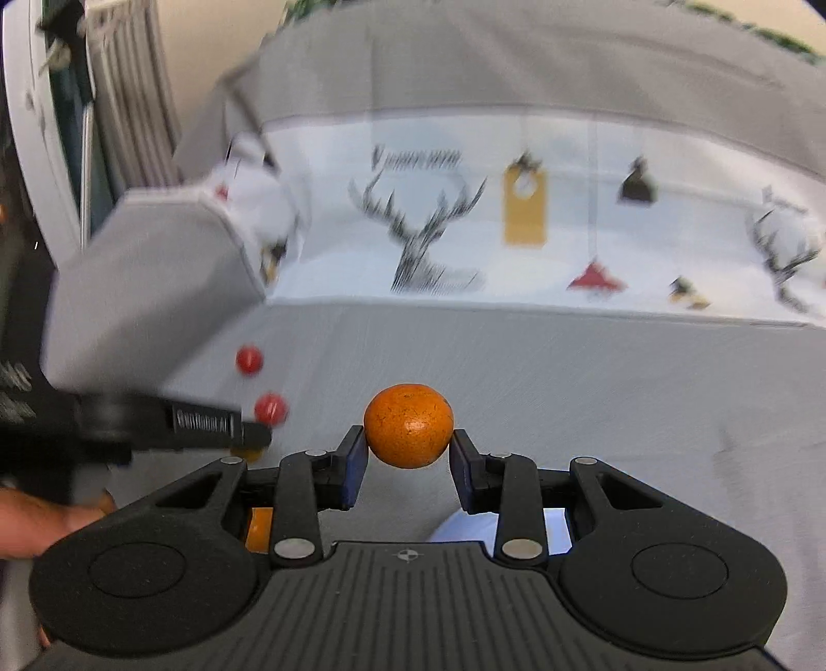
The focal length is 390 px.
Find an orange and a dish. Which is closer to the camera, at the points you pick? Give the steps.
Orange: at (409, 426), depth ≈ 13.2 cm
Dish: at (464, 524), depth ≈ 24.2 cm
Comparison: 13.2 < 24.2
Answer: orange
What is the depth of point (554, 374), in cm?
36.6
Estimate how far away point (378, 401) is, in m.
0.142
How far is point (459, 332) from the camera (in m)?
0.429
